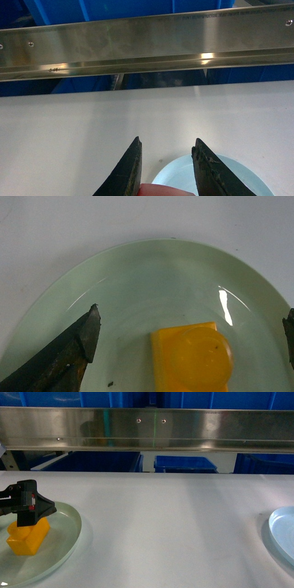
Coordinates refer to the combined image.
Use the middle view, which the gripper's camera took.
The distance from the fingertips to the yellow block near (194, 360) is 1.7 cm.
